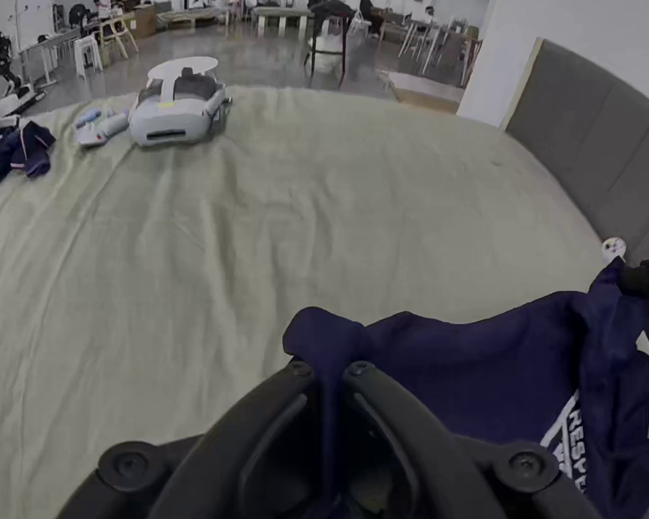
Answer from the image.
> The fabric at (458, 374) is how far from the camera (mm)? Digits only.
240
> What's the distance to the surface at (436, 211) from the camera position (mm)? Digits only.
418
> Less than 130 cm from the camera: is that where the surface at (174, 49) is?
no
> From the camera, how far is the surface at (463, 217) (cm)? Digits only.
42.0
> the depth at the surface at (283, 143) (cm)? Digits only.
48.1
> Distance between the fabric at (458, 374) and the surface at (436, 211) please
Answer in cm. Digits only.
26.6
